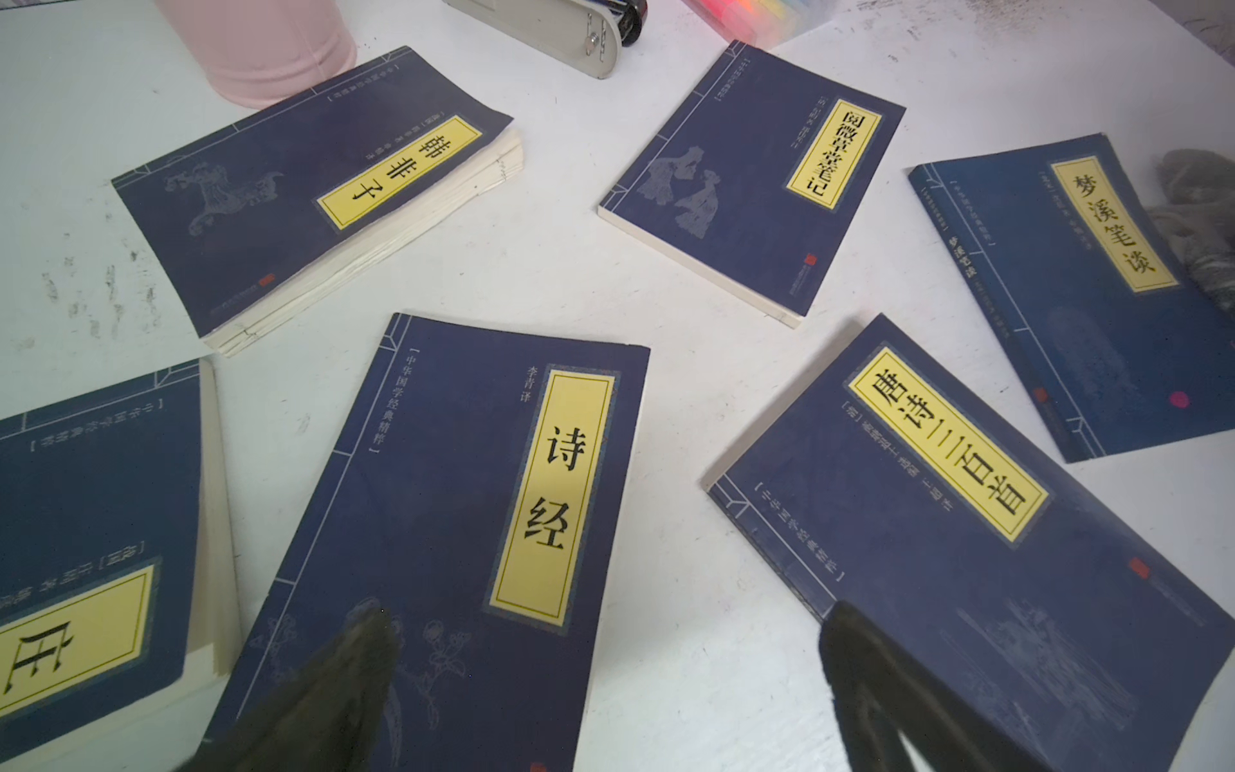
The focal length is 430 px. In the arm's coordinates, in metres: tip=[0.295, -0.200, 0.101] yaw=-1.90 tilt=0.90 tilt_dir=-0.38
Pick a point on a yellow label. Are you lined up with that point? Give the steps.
Yellow label: at (1005, 494)
Going straight down, the gripper lands at: (600, 612)
Error right in the picture ~ 0.200 m
Error up in the picture ~ 0.046 m
Picture right, in the arm's axes = (cos(yaw), sin(yaw)) = (cos(-1.90), sin(-1.90)) = (-0.323, -0.946)
Picture up, in the arm's axes = (-sin(yaw), cos(yaw)) = (0.946, -0.323)
Move = error right * picture right + error up * picture up = 0.200 * (-0.323, -0.946) + 0.046 * (0.946, -0.323) = (-0.021, -0.204) m
Target = tip + move = (0.295, -0.200) + (-0.021, -0.204) = (0.274, -0.404) m
Distance to move = sqrt((-0.021)**2 + (-0.204)**2) = 0.205 m
Lined up (within 0.02 m)? 0.205 >= 0.02, so no
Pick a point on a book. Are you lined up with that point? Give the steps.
Book: at (740, 191)
Going straight down, the gripper lands at: (600, 612)
Error right in the picture ~ 0.086 m
Error up in the picture ~ 0.219 m
Picture right, in the arm's axes = (cos(yaw), sin(yaw)) = (cos(-1.90), sin(-1.90)) = (-0.323, -0.946)
Picture up, in the arm's axes = (-sin(yaw), cos(yaw)) = (0.946, -0.323)
Move = error right * picture right + error up * picture up = 0.086 * (-0.323, -0.946) + 0.219 * (0.946, -0.323) = (0.179, -0.152) m
Target = tip + move = (0.295, -0.200) + (0.179, -0.152) = (0.474, -0.352) m
Distance to move = sqrt(0.179**2 + (-0.152)**2) = 0.235 m
Lined up (within 0.02 m)? 0.235 >= 0.02, so no
